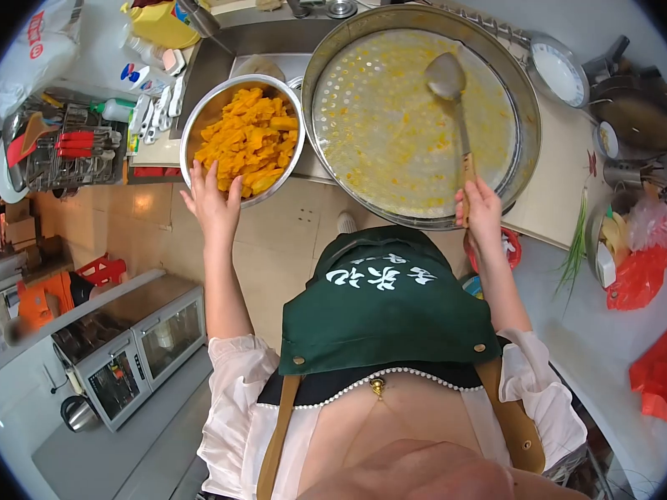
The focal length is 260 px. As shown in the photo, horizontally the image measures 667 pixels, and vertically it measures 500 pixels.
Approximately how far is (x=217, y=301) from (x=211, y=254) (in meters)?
0.078

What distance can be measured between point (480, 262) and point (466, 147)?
7.89 inches

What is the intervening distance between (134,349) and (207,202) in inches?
44.59

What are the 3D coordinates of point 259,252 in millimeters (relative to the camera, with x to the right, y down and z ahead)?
(-438, 15, 1466)

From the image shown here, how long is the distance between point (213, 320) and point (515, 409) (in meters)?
0.430

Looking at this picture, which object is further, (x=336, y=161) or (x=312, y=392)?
(x=336, y=161)

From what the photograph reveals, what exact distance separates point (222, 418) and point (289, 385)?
8.0 centimetres

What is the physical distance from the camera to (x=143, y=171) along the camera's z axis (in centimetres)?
117.2

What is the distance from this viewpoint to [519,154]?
457mm

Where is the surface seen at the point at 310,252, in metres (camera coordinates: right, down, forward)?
(-0.128, 0.014, 1.435)

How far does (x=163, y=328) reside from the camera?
1279mm

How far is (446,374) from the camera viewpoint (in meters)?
0.192

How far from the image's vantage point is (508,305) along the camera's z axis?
0.315 meters

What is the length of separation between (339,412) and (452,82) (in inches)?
22.08

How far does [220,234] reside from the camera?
14.47 inches

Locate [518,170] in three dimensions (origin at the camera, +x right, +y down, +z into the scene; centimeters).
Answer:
(42.8, -19.0, 46.1)

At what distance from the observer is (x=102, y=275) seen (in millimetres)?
1637

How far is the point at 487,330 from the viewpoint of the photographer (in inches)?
8.68

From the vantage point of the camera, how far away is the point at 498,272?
31.9 centimetres
